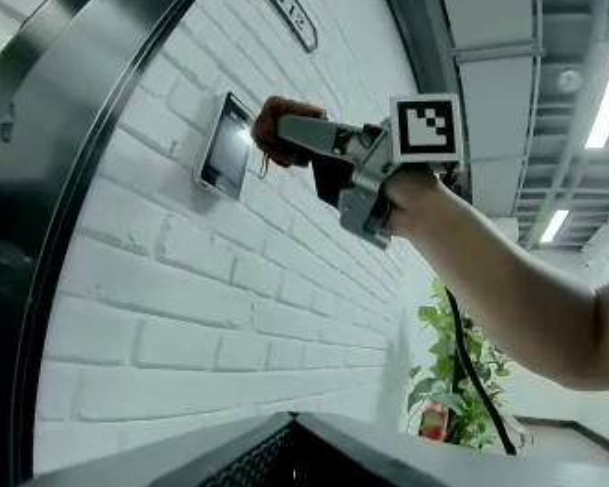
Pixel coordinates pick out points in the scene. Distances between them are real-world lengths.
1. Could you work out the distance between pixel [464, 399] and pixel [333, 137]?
I get 142.6 centimetres.
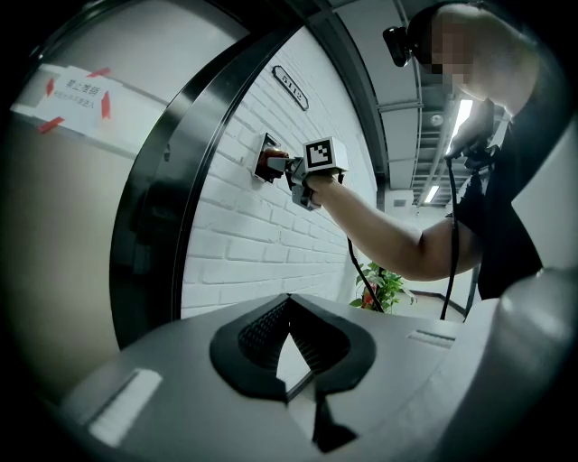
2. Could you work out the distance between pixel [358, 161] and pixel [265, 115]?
I get 160.7 centimetres.
